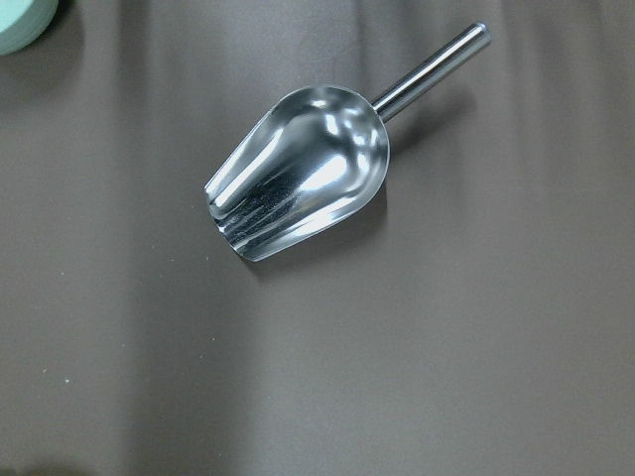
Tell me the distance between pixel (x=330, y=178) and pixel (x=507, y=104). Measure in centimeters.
Roughly 15.5 cm in a straight line.

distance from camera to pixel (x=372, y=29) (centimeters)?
Approximately 36.9 cm.

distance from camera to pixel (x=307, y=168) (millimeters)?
It's 334 mm away.

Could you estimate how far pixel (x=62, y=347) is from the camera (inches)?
The camera is 14.0 in from pixel (x=62, y=347).

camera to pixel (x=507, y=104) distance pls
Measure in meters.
The depth is 0.361 m.

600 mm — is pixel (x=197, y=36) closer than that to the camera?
Yes

